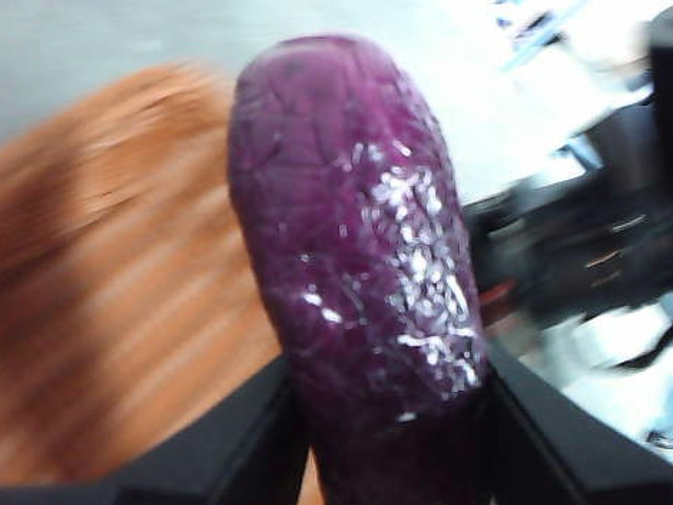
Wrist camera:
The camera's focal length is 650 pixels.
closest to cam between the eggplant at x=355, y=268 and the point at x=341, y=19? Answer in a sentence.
Out of the eggplant at x=355, y=268 and the point at x=341, y=19, closest to the camera is the eggplant at x=355, y=268.
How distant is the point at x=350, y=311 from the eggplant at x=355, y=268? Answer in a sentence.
The distance separating the eggplant at x=355, y=268 and the point at x=350, y=311 is roughly 0.7 centimetres.
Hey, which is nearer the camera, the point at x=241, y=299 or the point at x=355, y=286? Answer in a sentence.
Comparing the point at x=241, y=299 and the point at x=355, y=286, the smaller distance from the camera belongs to the point at x=355, y=286.
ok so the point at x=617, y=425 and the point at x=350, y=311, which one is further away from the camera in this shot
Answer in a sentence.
Looking at the point at x=617, y=425 and the point at x=350, y=311, the one further back is the point at x=617, y=425.
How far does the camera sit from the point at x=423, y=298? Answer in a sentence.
As far as I can tell, the point at x=423, y=298 is 9.6 centimetres from the camera.
